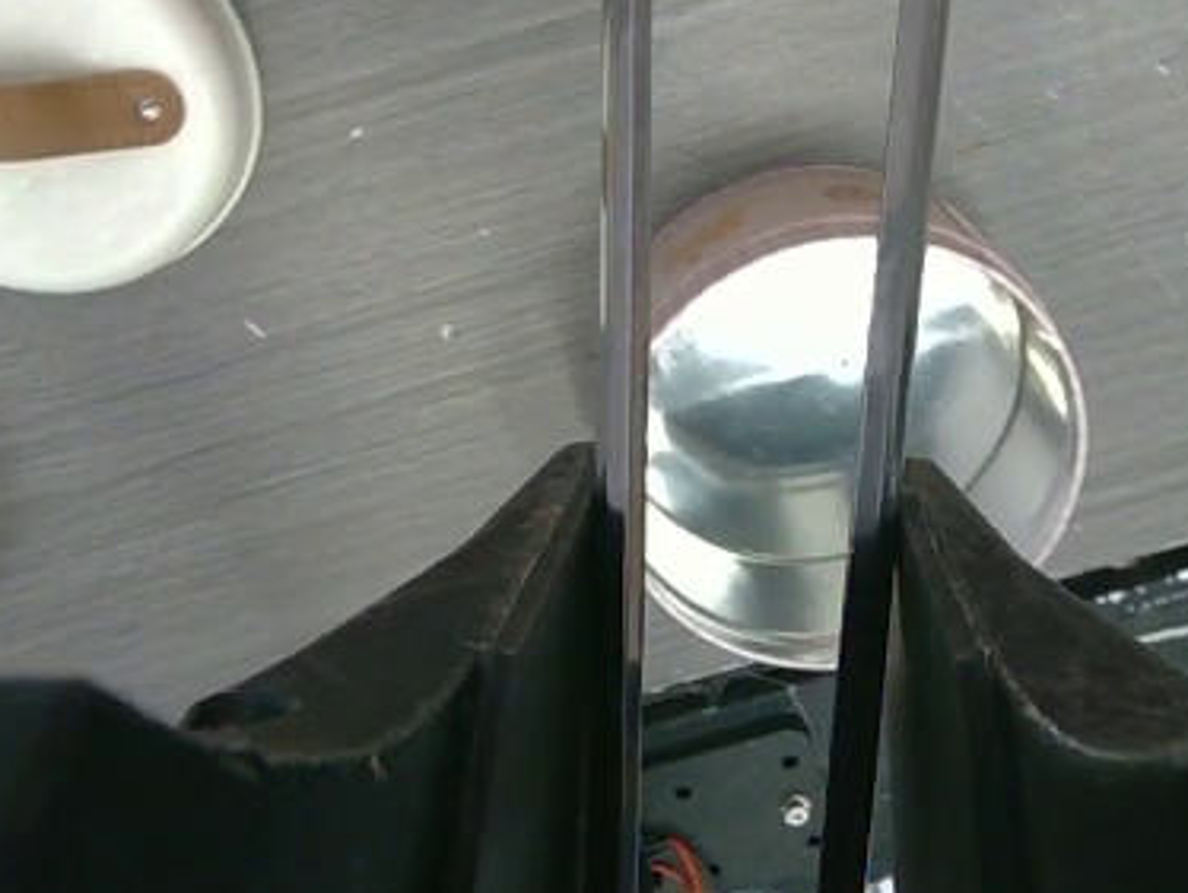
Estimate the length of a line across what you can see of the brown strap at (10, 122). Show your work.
Physical span ≈ 1.9 cm
Edge pixels: (10, 161), (11, 81)
Span in pixels = √((11 − 10)² + (161 − 81)²) = 80 px
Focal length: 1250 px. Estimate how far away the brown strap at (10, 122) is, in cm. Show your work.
Distance from the camera = focal length × physical span ÷ span in pixels = 1250 × 1.9 ÷ 80 = 29.7 cm
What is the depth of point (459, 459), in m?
0.40
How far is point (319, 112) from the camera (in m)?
0.35
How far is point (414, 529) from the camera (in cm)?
40.6
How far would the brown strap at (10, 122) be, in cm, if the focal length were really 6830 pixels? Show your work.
Distance from the camera = focal length × physical span ÷ span in pixels = 6830 × 1.9 ÷ 80 = 162.2 cm
